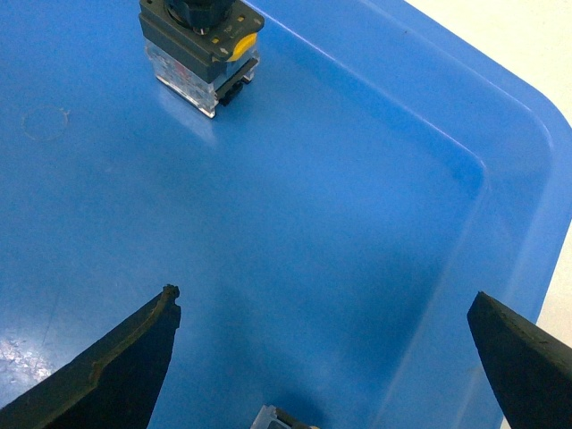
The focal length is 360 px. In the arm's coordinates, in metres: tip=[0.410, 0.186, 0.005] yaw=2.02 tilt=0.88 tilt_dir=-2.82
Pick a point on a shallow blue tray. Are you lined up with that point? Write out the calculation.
Shallow blue tray: at (384, 179)
Where the gripper would land, going straight down: (299, 318)
Gap right in the image ≈ 0.038 m
Gap up in the image ≈ 0.064 m
Image right, in the arm's axes = (cos(yaw), sin(yaw)) = (cos(2.02), sin(2.02)) = (-0.434, 0.901)
Image up, in the arm's axes = (-sin(yaw), cos(yaw)) = (-0.901, -0.434)
Move = gap right * image right + gap up * image up = 0.038 * (-0.434, 0.901) + 0.064 * (-0.901, -0.434) = (-0.074, 0.006) m
New position = tip + move = (0.410, 0.186) + (-0.074, 0.006) = (0.336, 0.192) m
Distance to move = sqrt((-0.074)^2 + 0.006^2) = 0.074 m
Lined up (within 0.02 m)? 0.074 >= 0.02, so no
